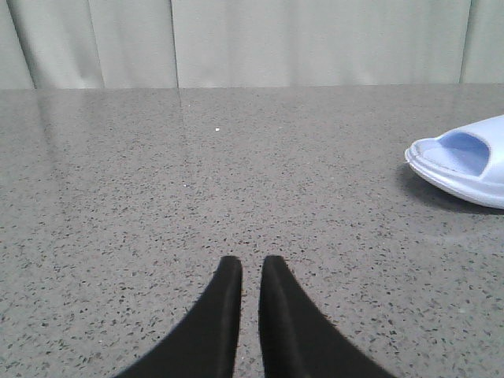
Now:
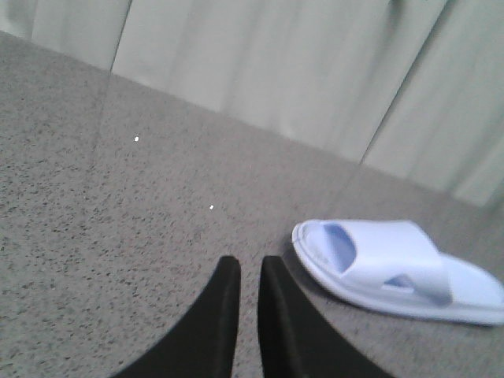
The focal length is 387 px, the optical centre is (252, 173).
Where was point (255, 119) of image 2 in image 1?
[327, 79]
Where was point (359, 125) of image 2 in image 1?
[444, 41]
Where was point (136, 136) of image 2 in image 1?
[216, 127]
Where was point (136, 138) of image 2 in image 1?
[217, 129]
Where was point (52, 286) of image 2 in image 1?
[177, 260]
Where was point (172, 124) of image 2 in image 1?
[246, 109]
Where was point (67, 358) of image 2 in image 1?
hidden
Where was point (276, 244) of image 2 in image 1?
[391, 177]
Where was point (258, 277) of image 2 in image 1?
[382, 209]
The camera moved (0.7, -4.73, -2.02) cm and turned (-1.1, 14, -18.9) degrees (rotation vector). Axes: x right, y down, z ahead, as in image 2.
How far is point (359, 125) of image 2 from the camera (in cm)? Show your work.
Match in image 1: (444, 41)
Lens distortion: small
Corrected for the turn = (444, 41) rotated by (1.1, -14, 18.9) degrees = (369, 94)
Disparity in y = 94 - 125 = -31 px
Pixels from centre = 94 - 173 = -79 px
Depth = (focal length × move down - pixels from centre × move ahead) / disparity = (387 × (-4.73) - (-79) × (-2.02)) / (-31) = (-1830.51 - 159.58) / (-31) = -1990.09 / (-31) = 64.2 cm
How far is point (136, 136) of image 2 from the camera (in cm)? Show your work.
Match in image 1: (216, 127)
Lens distortion: small
Corrected for the turn = (216, 127) rotated by (1.1, -14, 18.9) degrees = (137, 91)
Disparity in y = 91 - 136 = -45 px
Pixels from centre = 91 - 173 = -82 px
Depth = (focal length × move down - pixels from centre × move ahead) / disparity = (387 × (-4.73) - (-82) × (-2.02)) / (-45) = (-1830.51 - 165.64) / (-45) = -1996.15 / (-45) = 44.4 cm
